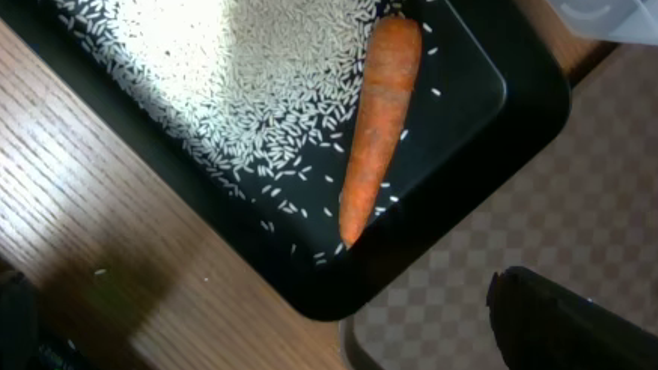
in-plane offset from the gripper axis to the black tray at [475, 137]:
Right 12.9 cm; down 6.4 cm.
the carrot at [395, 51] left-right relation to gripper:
Right.
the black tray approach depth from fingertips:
18.8 cm.
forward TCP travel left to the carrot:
16.9 cm.
